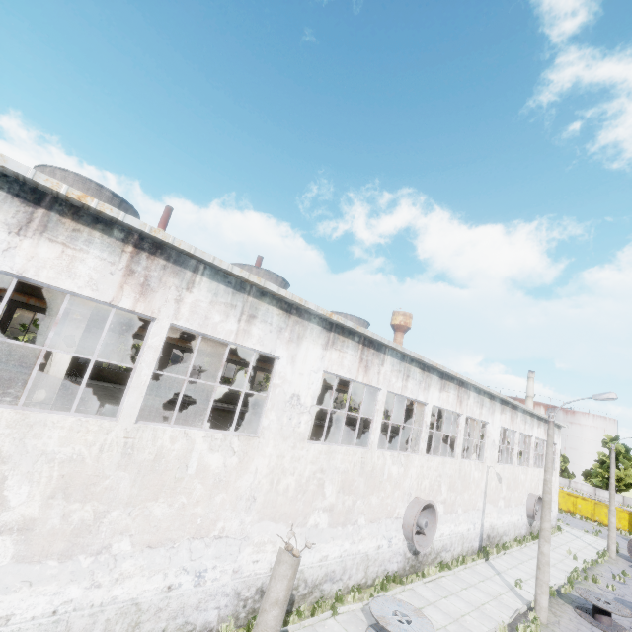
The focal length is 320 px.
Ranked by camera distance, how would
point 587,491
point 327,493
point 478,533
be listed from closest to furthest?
1. point 327,493
2. point 478,533
3. point 587,491

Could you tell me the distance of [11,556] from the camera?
632 cm

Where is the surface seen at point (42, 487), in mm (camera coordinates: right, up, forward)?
(-5758, -3613, 6664)

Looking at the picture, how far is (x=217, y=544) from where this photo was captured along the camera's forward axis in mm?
9062

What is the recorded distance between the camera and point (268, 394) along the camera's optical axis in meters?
10.5

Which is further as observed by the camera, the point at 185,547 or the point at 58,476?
the point at 185,547

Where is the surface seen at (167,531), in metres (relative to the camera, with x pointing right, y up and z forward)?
(-3.86, -5.60, 8.20)

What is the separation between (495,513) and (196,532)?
21759 mm

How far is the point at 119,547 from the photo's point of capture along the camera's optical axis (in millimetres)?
7523

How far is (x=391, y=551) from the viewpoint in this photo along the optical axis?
1422 centimetres

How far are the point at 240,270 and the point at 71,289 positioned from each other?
402cm

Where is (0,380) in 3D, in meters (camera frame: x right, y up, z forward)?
(-19.20, -3.94, 19.23)

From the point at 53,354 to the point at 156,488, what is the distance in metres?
4.89

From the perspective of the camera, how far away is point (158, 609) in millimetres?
8016

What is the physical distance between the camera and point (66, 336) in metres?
9.30

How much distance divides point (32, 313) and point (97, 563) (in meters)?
27.5

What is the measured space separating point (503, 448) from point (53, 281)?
43.4m

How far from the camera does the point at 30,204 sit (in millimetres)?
6668

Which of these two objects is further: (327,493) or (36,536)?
(327,493)

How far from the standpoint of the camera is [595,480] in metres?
46.7

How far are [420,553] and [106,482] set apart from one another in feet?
50.1

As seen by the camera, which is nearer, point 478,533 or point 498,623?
point 498,623

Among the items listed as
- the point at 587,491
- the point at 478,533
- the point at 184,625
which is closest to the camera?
the point at 184,625
